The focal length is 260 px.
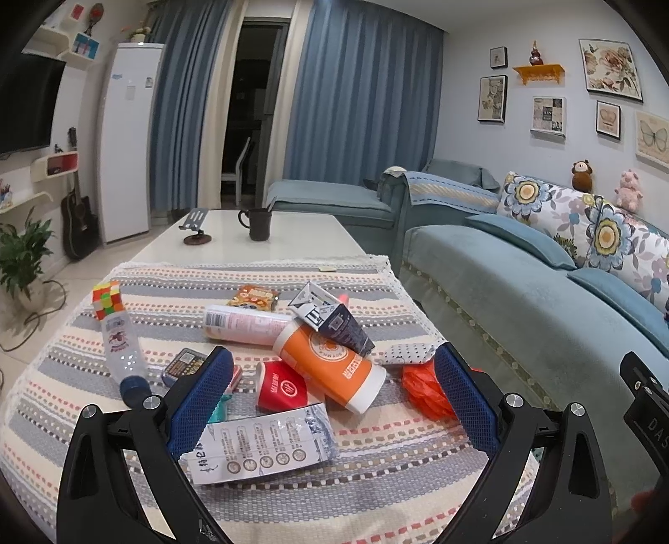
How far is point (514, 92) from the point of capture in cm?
119.8

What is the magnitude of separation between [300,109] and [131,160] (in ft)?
4.96

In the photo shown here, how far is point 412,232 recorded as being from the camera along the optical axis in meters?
1.24

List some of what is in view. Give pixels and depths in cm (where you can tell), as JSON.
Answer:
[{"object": "clear bottle", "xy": [121, 347]}, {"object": "dark mug", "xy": [258, 224], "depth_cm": 74.9}, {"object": "orange cup", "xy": [330, 368], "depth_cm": 24.2}, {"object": "red paper cup", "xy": [282, 387], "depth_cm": 24.6}, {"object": "bench", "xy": [293, 239], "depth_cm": 82.3}, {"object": "dark carton", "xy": [335, 320], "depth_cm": 25.0}]

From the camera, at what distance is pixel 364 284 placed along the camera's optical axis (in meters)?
0.56

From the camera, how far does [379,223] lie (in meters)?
1.42

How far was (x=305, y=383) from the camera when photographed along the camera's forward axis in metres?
0.26

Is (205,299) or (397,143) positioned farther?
(397,143)

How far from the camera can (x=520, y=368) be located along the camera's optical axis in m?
0.60

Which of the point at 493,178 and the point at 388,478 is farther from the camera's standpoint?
the point at 493,178

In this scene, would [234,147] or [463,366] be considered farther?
[234,147]

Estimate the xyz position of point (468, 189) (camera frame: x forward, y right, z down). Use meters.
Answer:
(1.305, 0.792, -0.515)

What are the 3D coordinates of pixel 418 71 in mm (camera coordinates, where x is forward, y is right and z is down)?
(1933, 879, -2134)

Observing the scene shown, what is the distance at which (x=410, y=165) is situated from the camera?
7.769 ft

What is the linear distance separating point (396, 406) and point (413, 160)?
8.433ft

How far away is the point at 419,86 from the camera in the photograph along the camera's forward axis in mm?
2013

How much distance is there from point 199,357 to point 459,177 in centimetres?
211.2

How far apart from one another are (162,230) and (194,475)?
238.6cm
